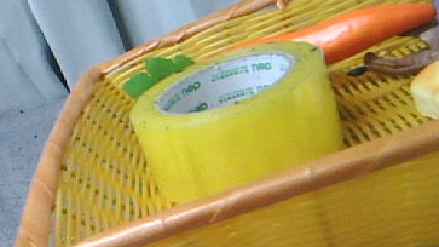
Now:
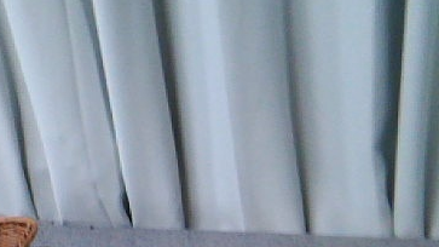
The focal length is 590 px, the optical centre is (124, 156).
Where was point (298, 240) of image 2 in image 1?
hidden
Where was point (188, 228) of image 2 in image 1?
hidden
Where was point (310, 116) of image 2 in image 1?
out of view
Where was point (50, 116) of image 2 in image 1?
out of view
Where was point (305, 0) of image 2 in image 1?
out of view
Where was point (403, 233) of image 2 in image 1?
out of view
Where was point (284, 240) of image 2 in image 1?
hidden
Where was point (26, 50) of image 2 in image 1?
out of view
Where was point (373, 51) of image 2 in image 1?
out of view
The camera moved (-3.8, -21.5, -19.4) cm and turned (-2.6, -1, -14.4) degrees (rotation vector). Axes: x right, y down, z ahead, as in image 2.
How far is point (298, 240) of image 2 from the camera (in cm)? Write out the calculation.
In image 1: hidden, so can't triangulate
Depth by eye ≈ 76.8 cm
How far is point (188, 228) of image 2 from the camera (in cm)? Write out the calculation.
In image 1: hidden, so can't triangulate
Depth by eye ≈ 84.7 cm
